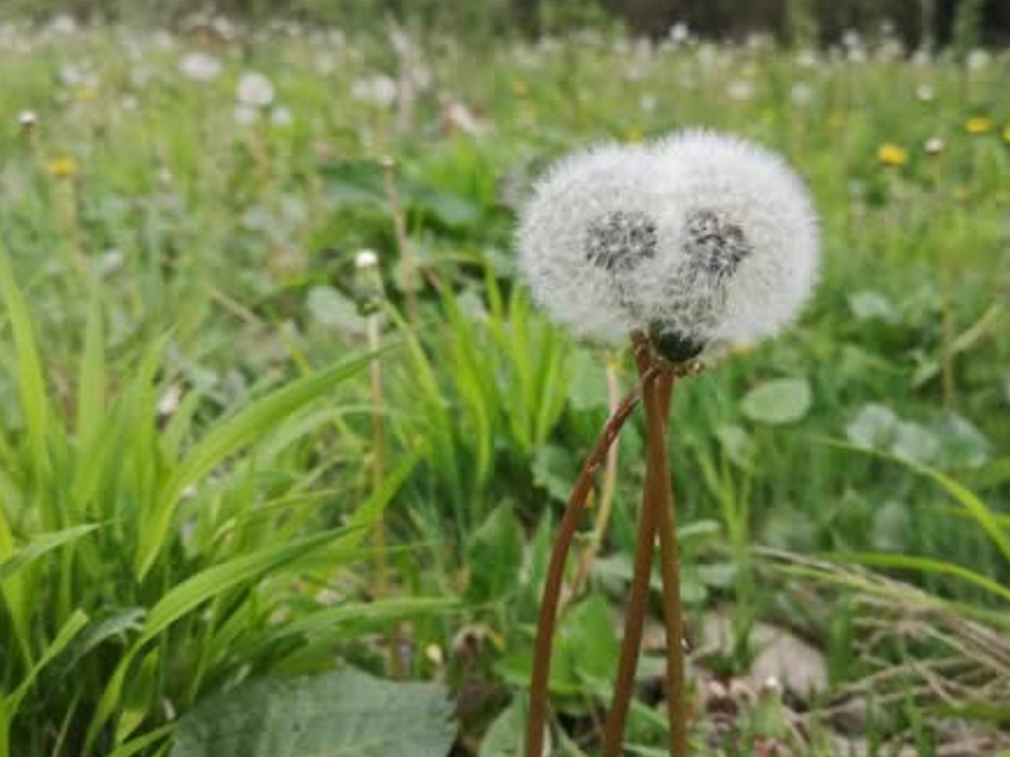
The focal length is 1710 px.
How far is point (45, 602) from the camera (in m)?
0.395
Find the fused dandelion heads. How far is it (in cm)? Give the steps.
Position in the image: (672, 244)
Edge pixels: (518, 242), (816, 244)
Span in pixels = √((816 − 518)² + (244 − 242)²) = 298 px
True span ≈ 5.5 cm
Distance = focal length × true span ÷ span in pixels = 1710 × 5.5 ÷ 298 = 31.6 cm
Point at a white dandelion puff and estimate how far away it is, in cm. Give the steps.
Position in the image: (730, 242)
Edge pixels: (725, 135), (737, 342)
Span in pixels = √((737 − 725)² + (342 − 135)²) = 207 px
True span ≈ 3.8 cm
Distance = focal length × true span ÷ span in pixels = 1710 × 3.8 ÷ 207 = 31.4 cm
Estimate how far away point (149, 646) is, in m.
0.393
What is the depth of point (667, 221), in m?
0.311
